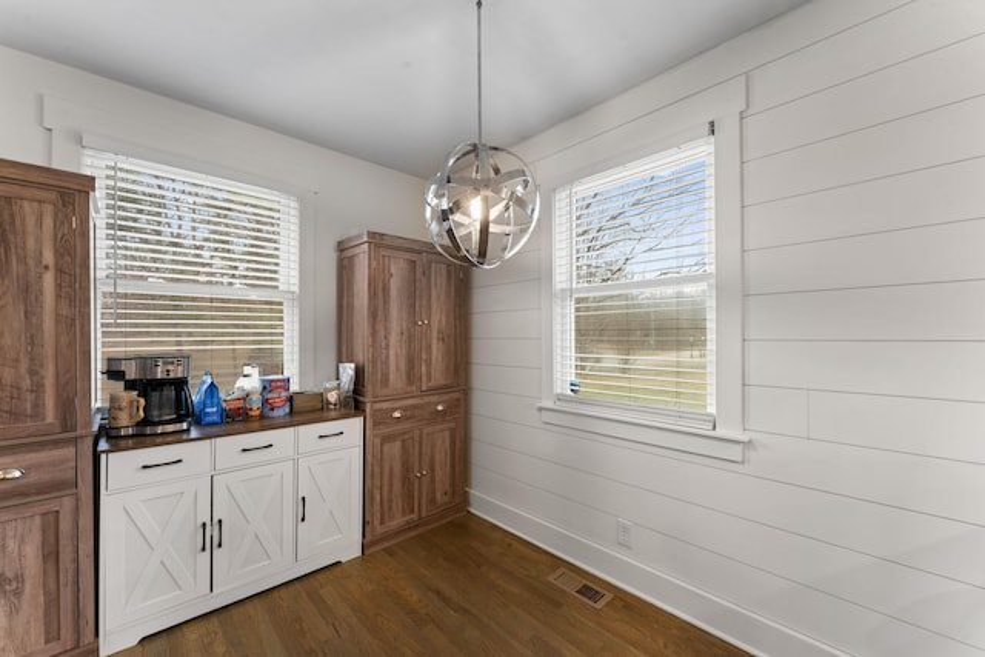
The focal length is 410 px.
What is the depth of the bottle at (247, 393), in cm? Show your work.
Edge pixels: (247, 363), (249, 418)
True size ≈ 33.5 cm
Size in pixels = sqrt((249 - 247)^2 + (418 - 363)^2) = 55 px
Distance = focal length * true size / size in pixels = 410 * 33.5 / 55 = 249.7 cm
